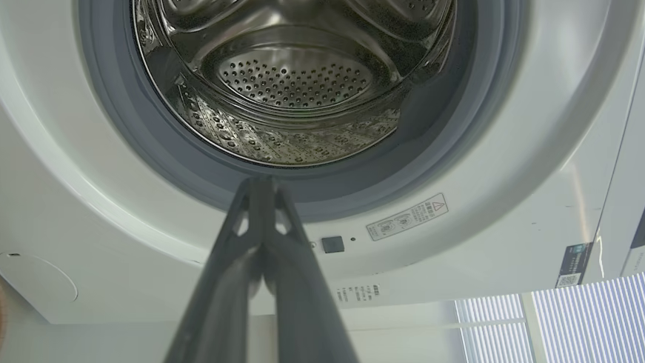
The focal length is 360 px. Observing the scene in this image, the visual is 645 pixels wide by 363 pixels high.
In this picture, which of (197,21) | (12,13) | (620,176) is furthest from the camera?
(197,21)

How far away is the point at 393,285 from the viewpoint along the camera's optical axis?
0.42m

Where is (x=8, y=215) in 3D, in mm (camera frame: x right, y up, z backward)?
(-355, -41, -364)

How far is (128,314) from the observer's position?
1.555 ft

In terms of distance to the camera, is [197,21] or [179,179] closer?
[179,179]

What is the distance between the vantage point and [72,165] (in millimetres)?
339

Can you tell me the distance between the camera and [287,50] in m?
0.66

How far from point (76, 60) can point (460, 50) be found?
0.32m

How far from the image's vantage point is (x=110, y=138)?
0.33 meters

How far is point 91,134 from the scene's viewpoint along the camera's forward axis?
323 millimetres

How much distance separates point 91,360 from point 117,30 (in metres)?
0.60

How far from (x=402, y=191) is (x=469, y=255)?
0.325 ft

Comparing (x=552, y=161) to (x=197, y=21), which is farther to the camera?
(x=197, y=21)

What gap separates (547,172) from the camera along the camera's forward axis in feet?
1.09

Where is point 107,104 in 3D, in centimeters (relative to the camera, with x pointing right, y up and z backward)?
(-19.4, 7.0, -30.3)

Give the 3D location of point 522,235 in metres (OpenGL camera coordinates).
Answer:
(0.188, -0.051, -0.375)

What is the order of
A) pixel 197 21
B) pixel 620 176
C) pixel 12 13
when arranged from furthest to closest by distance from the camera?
pixel 197 21 → pixel 620 176 → pixel 12 13

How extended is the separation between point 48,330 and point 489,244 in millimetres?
637

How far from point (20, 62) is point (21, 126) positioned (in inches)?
2.32

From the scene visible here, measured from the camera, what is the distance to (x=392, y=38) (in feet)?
2.12

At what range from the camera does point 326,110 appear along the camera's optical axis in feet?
2.47

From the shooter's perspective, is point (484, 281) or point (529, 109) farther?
point (484, 281)

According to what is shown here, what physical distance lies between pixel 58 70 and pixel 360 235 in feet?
1.09
